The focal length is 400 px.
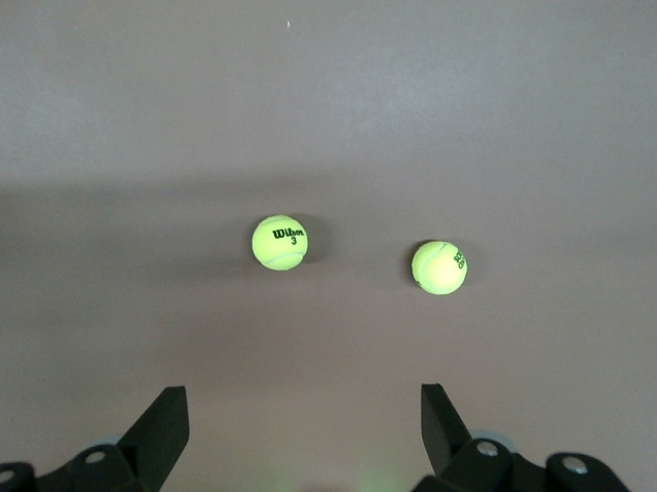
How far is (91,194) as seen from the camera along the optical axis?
20.25 inches

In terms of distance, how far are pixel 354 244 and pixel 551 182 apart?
0.866ft

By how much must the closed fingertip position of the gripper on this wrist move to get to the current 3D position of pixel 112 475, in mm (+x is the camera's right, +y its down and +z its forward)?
(-43, -4, -68)

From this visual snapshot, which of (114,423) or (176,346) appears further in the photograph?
(114,423)

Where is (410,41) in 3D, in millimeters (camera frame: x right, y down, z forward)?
(93, -241, 461)

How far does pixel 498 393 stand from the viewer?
59.1 centimetres

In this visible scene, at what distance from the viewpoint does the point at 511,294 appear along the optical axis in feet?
1.794

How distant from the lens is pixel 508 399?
1.947 feet

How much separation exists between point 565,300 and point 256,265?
1.412ft

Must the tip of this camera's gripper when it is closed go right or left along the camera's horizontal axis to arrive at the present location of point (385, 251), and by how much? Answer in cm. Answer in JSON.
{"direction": "right", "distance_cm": 8.4}

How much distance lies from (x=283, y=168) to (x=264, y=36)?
0.154m

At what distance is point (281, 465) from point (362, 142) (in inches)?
20.27

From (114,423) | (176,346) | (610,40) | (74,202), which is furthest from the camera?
(114,423)

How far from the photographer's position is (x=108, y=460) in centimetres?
10.2

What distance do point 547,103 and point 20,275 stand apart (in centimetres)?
73.1

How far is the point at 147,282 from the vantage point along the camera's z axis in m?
0.548

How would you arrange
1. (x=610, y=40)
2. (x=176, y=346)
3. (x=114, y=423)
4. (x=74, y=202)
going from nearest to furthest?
(x=610, y=40)
(x=74, y=202)
(x=176, y=346)
(x=114, y=423)

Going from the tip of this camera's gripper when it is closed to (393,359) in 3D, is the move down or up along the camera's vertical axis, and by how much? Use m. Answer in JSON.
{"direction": "down", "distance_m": 0.103}

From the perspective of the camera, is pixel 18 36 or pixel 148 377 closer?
pixel 18 36

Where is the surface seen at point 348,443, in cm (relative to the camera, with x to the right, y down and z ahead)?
(2.8, 30.7, 62.0)

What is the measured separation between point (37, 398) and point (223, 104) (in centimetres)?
53.0

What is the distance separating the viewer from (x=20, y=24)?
0.461 meters

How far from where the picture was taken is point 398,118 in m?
0.485

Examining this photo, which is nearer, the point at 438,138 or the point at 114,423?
the point at 438,138

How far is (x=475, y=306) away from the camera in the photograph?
552mm

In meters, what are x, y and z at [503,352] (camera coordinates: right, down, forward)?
(0.250, 0.151, 0.572)

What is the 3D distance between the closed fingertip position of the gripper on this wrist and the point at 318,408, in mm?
476
